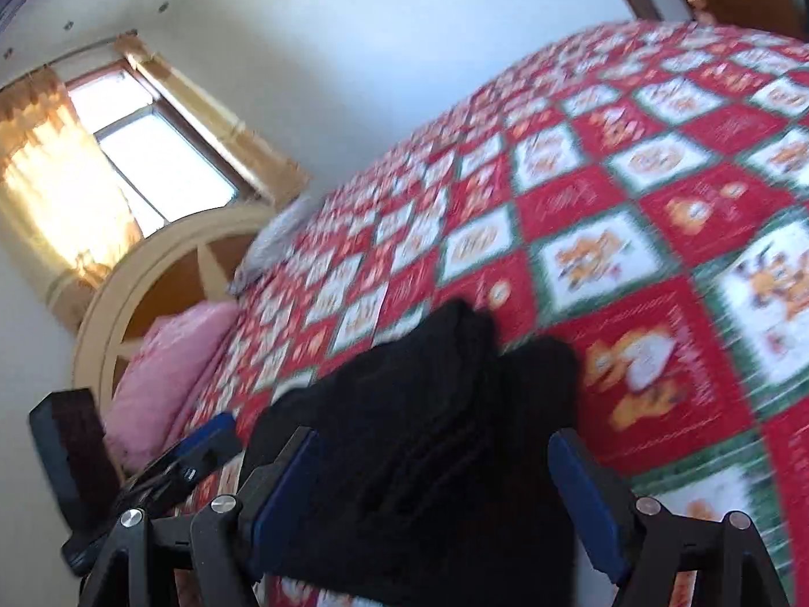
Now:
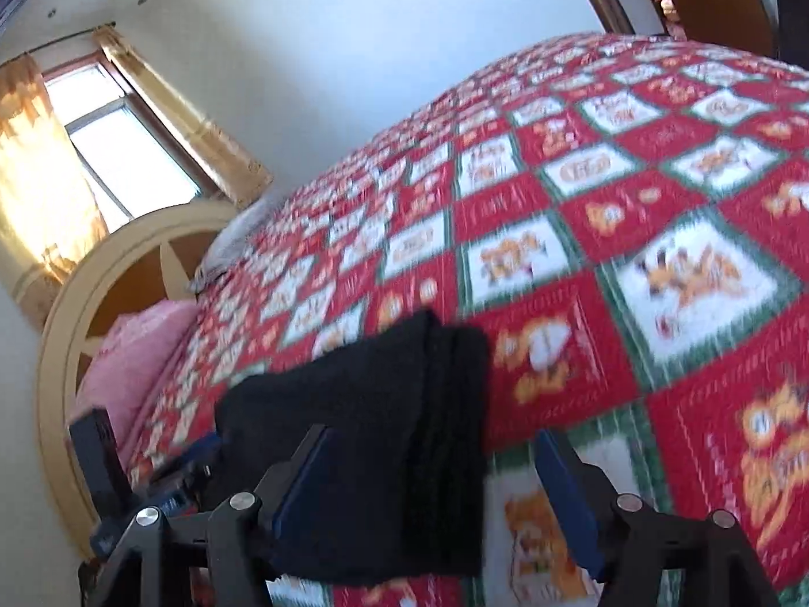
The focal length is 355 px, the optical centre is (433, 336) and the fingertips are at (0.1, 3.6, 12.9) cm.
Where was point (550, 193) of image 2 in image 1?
[623, 186]
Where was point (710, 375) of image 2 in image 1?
out of view
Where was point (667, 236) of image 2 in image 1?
[764, 238]
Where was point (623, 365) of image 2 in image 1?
[732, 385]
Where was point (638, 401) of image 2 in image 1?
[752, 428]
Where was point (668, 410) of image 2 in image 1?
[783, 439]
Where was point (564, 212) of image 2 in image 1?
[642, 208]
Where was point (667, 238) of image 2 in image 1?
[764, 240]
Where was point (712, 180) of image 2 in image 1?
[794, 177]
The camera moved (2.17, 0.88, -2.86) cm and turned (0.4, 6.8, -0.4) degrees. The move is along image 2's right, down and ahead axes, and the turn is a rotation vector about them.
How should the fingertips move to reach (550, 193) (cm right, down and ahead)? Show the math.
Same point in image 1: (623, 186)
Lens distortion: too large to triangulate
Estimated depth ≈ 28.6 cm
Right of the camera ≈ 10.5 cm
Down from the camera ≈ -12.8 cm
From the fingertips = (right, down, depth) - fingertips = (10.5, -12.8, 28.6) - (0.1, 3.6, 12.9) = (10.4, -16.4, 15.7) cm
Between the fingers? no
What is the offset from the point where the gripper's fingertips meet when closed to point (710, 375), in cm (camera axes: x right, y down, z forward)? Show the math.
Same point in image 1: out of view, so can't triangulate
Estimated depth ≈ 11.1 cm
Right of the camera ≈ 11.3 cm
Down from the camera ≈ 1.6 cm
From the fingertips = (right, down, depth) - fingertips = (11.3, 1.6, 11.1) - (0.1, 3.6, 12.9) = (11.2, -2.0, -1.8) cm
Between the fingers? no
